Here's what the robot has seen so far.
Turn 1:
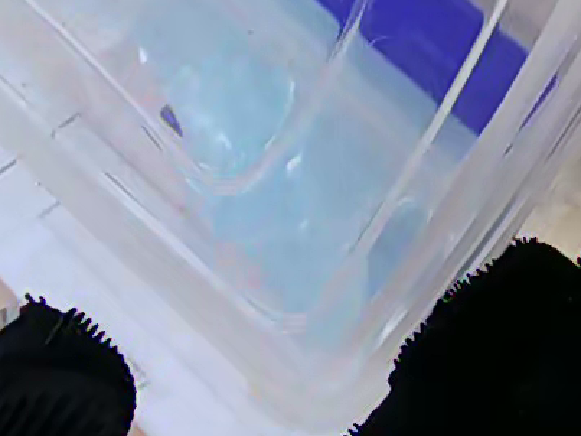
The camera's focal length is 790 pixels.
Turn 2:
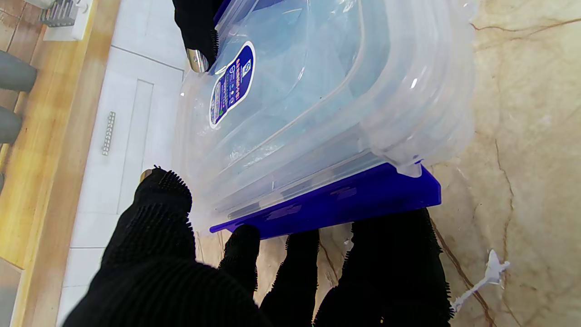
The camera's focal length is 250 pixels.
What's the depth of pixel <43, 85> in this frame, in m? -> 0.363 metres
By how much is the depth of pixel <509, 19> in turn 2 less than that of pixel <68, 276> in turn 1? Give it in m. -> 0.472 metres
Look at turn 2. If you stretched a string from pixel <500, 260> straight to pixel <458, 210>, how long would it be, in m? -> 0.025 metres
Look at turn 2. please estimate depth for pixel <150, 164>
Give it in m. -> 0.433 metres
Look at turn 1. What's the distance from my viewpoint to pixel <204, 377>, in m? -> 0.546 metres
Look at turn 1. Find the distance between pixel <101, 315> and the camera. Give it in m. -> 0.574 metres
